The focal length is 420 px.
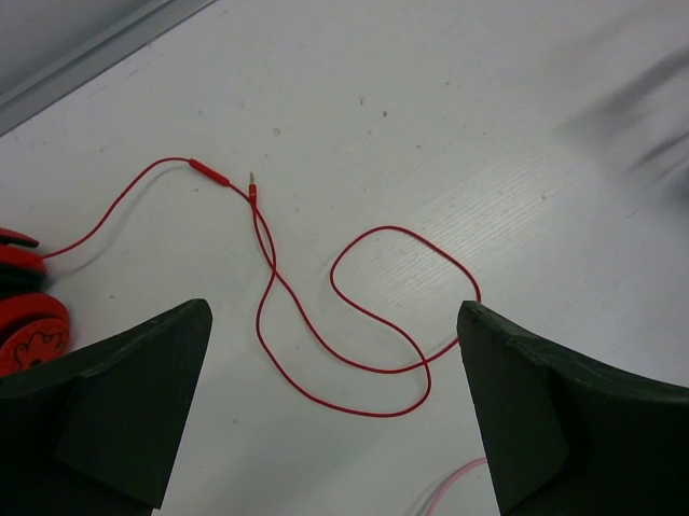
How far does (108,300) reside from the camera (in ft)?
1.316

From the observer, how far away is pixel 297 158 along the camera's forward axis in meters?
0.414

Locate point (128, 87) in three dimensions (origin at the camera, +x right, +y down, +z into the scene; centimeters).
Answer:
(-22.2, -17.5, 43.3)

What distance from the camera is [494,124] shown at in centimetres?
41.0

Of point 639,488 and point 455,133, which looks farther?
point 455,133

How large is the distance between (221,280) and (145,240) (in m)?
0.086

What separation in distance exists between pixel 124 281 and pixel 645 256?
49.2 centimetres

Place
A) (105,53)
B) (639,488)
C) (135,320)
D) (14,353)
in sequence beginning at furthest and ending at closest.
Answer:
(105,53) → (135,320) → (14,353) → (639,488)

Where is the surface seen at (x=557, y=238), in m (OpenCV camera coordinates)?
(0.200, -0.018, 0.391)

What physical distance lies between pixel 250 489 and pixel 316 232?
240 mm

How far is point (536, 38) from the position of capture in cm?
42.1

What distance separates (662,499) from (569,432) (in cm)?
1.8

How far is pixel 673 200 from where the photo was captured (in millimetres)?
391

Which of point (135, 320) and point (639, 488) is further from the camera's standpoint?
point (135, 320)

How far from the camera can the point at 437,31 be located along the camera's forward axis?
0.427 m

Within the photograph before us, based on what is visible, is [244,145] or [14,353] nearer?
[14,353]

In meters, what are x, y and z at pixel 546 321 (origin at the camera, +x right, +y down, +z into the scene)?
(0.184, 0.058, 0.381)

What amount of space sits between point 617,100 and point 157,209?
46.2 cm

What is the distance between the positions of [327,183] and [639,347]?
0.324 meters

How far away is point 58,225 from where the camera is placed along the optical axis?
414 millimetres

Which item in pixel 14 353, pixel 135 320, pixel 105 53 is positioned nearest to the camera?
pixel 14 353

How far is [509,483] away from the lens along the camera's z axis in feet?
0.336

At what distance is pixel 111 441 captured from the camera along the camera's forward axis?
8.9cm
